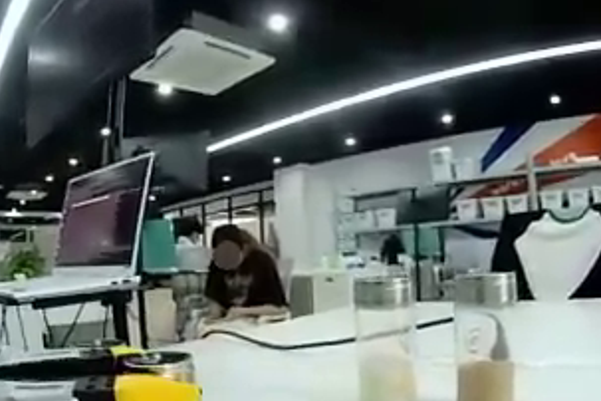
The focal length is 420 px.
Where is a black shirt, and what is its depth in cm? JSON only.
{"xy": [252, 284], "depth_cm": 234.6}
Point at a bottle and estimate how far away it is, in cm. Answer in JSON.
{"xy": [383, 298], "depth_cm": 34.8}
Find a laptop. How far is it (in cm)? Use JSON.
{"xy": [102, 221], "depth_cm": 79.5}
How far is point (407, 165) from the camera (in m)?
5.682
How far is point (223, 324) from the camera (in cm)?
209.2
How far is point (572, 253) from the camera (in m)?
1.020
